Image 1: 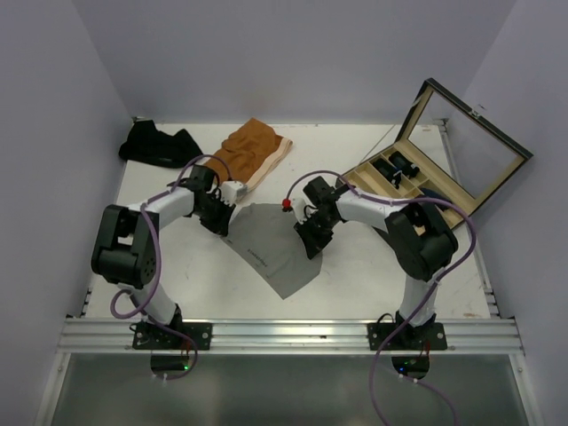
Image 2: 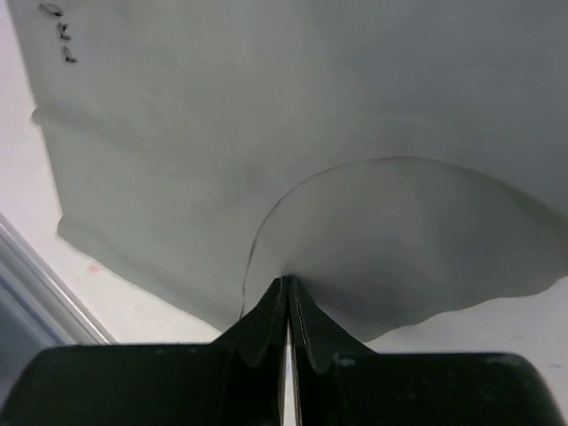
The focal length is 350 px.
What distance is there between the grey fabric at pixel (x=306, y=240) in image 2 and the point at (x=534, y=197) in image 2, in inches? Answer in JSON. {"result_in": 3.0}
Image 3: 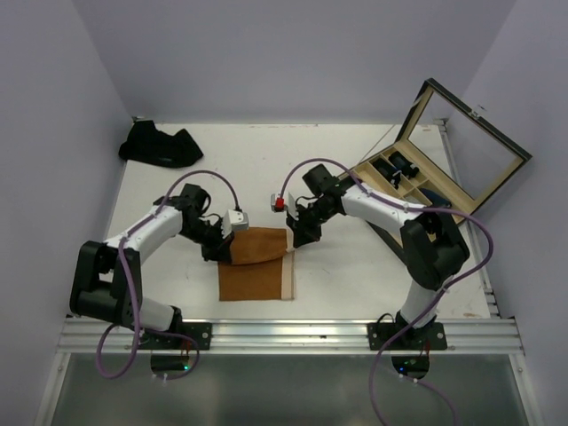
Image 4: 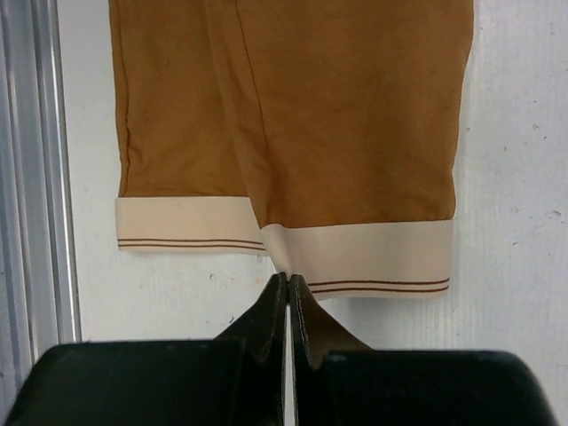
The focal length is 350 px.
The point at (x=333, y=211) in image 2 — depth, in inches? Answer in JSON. {"result_in": 5.0}
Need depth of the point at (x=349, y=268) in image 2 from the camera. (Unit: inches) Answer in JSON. {"result_in": 5.4}
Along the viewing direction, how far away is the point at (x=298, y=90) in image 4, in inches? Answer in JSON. {"result_in": 7.7}
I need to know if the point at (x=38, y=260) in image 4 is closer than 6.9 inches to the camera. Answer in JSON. {"result": false}
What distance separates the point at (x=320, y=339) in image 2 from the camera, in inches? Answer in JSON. {"result_in": 3.3}
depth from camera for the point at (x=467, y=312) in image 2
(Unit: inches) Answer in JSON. {"result_in": 5.0}
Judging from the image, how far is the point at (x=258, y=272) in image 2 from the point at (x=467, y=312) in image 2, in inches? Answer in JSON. {"result_in": 3.4}
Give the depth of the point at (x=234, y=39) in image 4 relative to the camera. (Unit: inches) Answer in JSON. {"result_in": 7.9}
